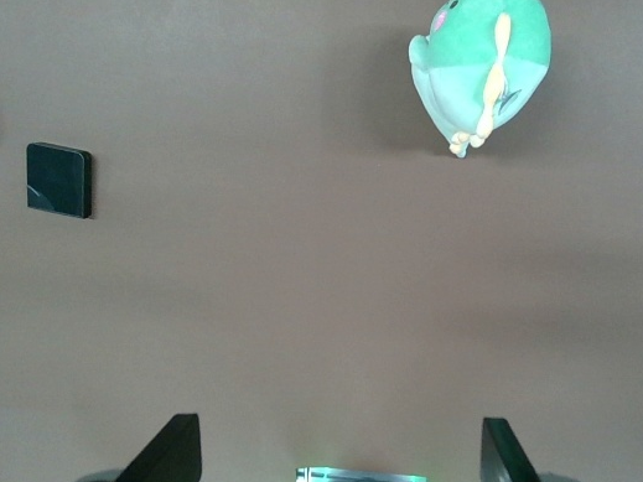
- distance from camera to the plush: 37.8 cm
- TCP vertical move in camera frame for the plush: up
- left/right shift for the plush: right 9.4 cm
